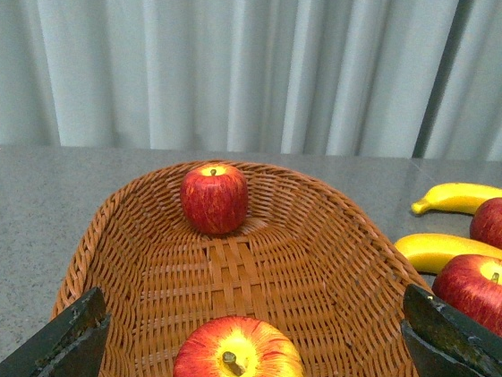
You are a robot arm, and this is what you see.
* **jaw tip to the wicker basket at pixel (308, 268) distance:** 24.9cm.
* **the red apple at pixel (469, 281) left/right of gripper:** Right.
* **the red apple at pixel (469, 281) axial distance ahead of gripper:** 12.2cm.
